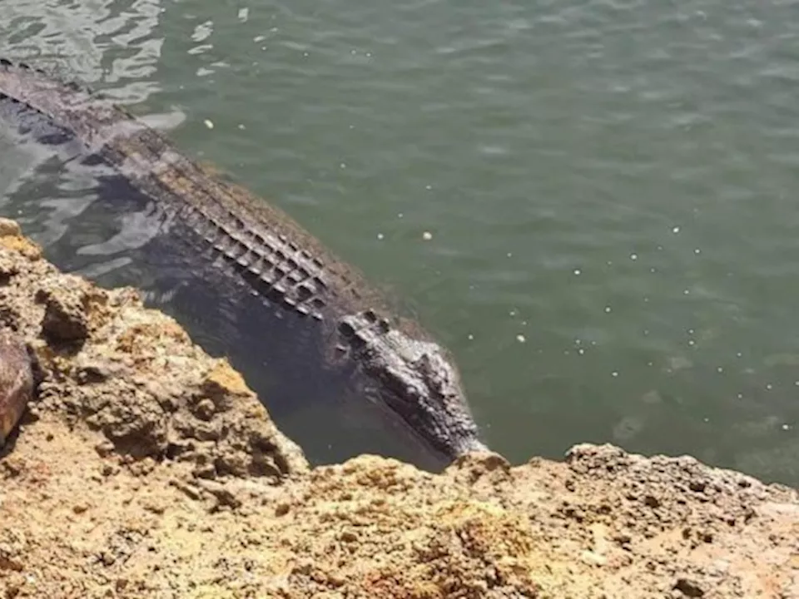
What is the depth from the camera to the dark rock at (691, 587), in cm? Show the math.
Edge pixels: (676, 580), (703, 596)
True size parallel to the image plane ~ 10.0 cm
Size in pixels = sqrt((703 - 676)**2 + (596 - 580)**2) = 31 px
Focal length ~ 1100 px
Distance from the camera = focal length * true size / size in pixels = 1100 * 10.0 / 31 = 354.8 cm
